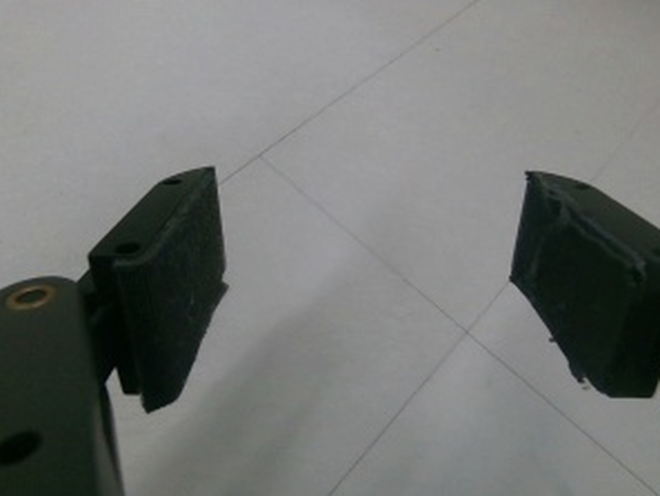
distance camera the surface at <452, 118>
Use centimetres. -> 18.8 cm
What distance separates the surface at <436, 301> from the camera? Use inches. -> 5.9 in
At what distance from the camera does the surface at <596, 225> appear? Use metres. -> 0.082 m
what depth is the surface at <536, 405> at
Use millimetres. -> 136 mm
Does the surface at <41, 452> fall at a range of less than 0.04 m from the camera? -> no
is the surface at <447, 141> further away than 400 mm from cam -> no
